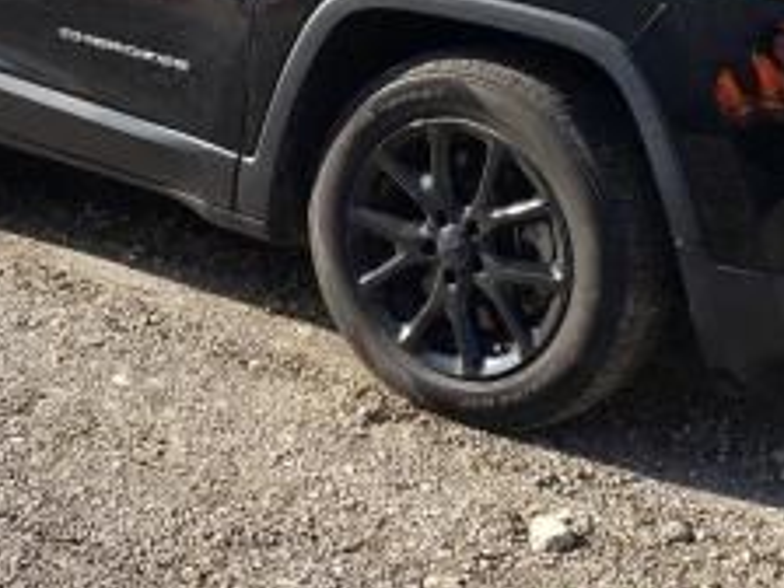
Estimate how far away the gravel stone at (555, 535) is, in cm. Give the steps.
Endpoints: (526, 533), (590, 533)
Actual span ≈ 12.0 cm
Span in the image = 590 - 526 = 64 px
Focal length ≈ 1890 px
Depth = focal length × actual span / span in the image = 1890 × 12.0 / 64 = 354.4 cm
